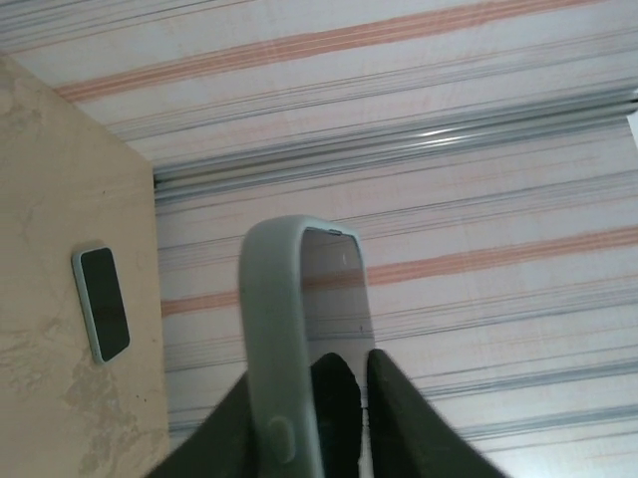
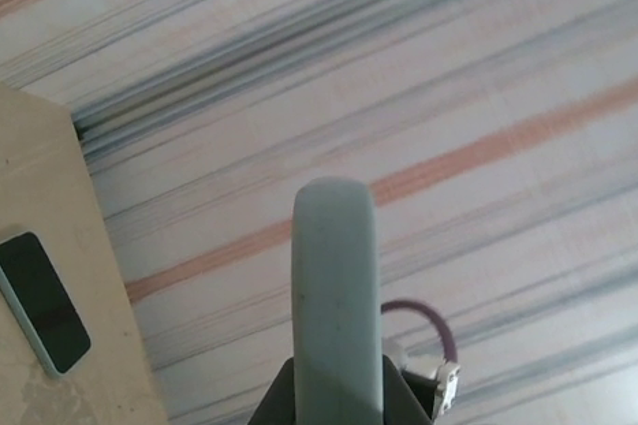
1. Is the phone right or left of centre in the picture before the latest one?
left
